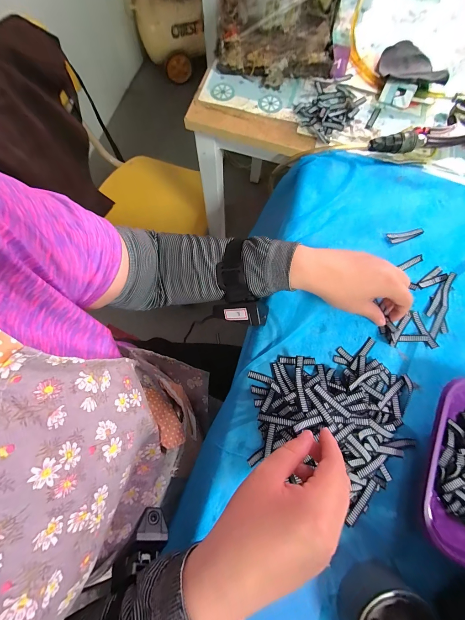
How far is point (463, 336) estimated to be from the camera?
0.351m

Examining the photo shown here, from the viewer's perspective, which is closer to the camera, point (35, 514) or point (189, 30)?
point (35, 514)

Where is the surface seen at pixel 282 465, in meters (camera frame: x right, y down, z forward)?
(0.042, 0.128, 0.215)

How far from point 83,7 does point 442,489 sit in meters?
1.738

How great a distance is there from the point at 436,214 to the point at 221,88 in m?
0.415

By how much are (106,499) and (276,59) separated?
64.4 centimetres

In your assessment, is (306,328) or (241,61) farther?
(241,61)

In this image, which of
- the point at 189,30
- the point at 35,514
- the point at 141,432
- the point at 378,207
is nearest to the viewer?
the point at 35,514

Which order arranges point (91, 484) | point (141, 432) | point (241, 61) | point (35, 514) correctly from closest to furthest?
point (35, 514)
point (91, 484)
point (141, 432)
point (241, 61)

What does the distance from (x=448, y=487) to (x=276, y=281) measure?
0.985ft

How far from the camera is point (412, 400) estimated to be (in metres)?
0.326

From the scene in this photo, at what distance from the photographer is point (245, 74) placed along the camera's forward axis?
18.11 inches

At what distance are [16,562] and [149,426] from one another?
0.453 feet

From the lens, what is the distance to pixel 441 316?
0.353 metres

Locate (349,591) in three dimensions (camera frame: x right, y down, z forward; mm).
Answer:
(122, 294, 274)

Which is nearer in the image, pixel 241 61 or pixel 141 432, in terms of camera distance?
pixel 141 432

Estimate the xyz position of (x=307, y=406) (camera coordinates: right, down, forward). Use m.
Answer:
(0.086, 0.111, 0.303)

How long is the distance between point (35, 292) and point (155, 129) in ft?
5.780

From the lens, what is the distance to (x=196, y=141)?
19.56 inches

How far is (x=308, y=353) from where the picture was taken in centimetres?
34.0

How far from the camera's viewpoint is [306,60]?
44.2 cm

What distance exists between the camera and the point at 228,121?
0.444 metres

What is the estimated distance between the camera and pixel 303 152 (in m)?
0.432
